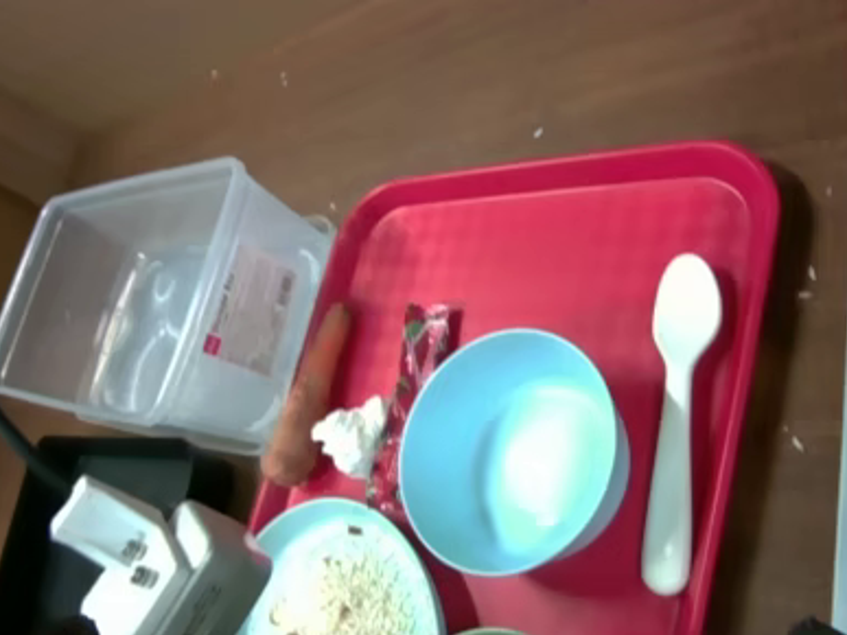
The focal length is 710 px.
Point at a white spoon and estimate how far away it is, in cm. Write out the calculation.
Location: (690, 294)
Endpoints: (657, 591), (694, 254)
Apparent size = √((694 - 657)² + (591 - 254)²) = 339 px
Actual size ≈ 15.7 cm
Distance = focal length × actual size / apparent size = 710 × 15.7 / 339 = 32.9 cm
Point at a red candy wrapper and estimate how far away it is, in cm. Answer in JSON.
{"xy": [432, 320], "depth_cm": 43.5}
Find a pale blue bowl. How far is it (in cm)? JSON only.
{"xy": [515, 449], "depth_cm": 38.0}
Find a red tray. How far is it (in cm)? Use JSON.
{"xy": [539, 241], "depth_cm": 41.5}
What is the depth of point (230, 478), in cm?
51.9
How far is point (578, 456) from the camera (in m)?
0.351
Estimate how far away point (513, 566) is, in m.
0.333
